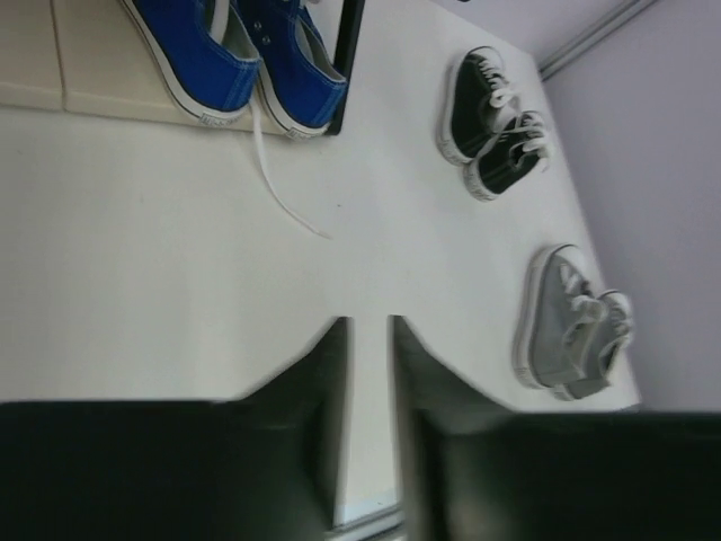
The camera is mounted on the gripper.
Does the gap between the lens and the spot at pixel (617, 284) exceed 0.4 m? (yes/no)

yes

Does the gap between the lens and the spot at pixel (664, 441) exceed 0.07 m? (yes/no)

no

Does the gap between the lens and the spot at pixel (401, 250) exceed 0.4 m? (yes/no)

yes

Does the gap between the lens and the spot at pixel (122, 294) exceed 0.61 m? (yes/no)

no

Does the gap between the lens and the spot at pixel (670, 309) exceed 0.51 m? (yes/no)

yes

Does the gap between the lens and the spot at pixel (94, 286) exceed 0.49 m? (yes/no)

no

